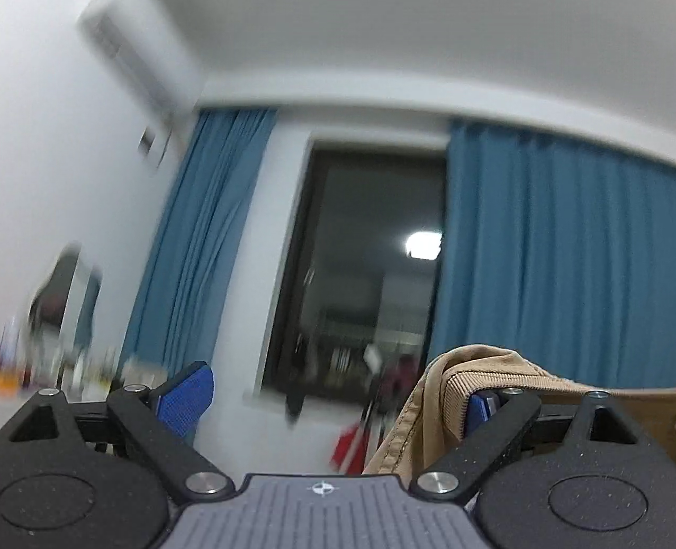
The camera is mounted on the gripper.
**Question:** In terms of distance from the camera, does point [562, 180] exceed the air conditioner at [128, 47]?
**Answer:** yep

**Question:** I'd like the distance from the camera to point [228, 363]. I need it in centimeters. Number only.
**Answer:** 186.8

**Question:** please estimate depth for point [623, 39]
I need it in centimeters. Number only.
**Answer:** 127.1

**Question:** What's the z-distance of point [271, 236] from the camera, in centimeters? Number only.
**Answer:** 201.4

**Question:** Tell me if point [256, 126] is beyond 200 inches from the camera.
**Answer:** nope

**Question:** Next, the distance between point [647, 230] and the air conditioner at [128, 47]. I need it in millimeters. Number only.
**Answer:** 2748

